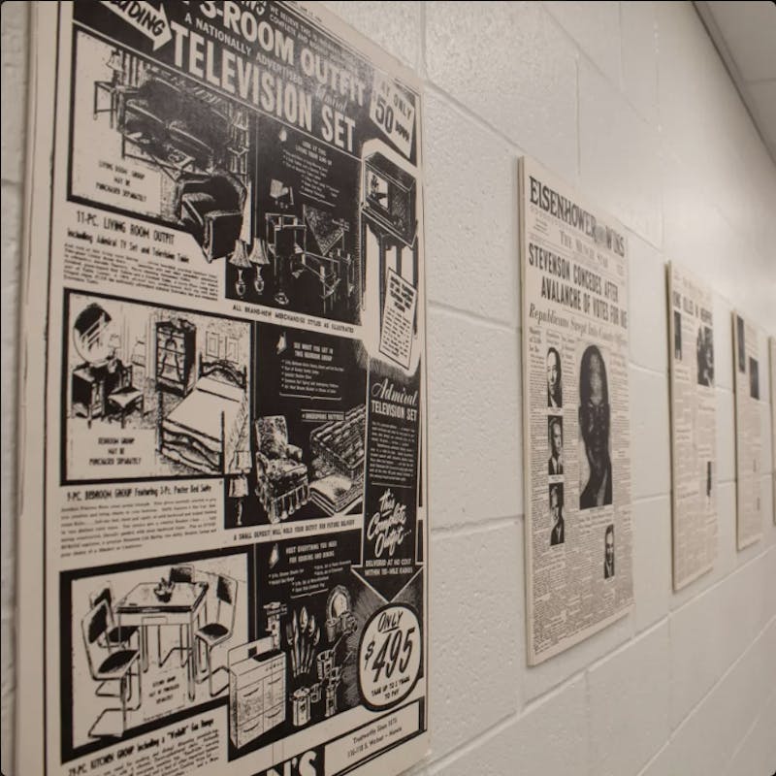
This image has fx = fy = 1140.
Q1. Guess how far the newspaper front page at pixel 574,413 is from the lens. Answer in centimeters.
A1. Roughly 139.0 centimeters.

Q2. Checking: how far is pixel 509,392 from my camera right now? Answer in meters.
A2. Roughly 1.253 meters.

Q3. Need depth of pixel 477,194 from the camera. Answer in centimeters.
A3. Roughly 120.3 centimeters.

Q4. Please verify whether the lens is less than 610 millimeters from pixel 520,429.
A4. No.

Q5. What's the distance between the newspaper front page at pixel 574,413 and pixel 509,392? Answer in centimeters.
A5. Roughly 16.8 centimeters.

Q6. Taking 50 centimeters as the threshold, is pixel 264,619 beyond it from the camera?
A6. Yes.

